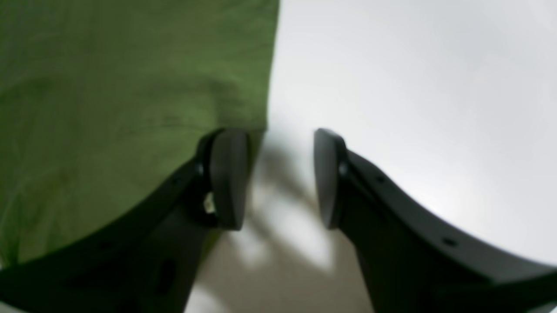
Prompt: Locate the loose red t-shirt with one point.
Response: loose red t-shirt not visible

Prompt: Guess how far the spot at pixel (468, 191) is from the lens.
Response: 4.4 in

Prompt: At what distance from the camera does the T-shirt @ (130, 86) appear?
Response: 6.2 in

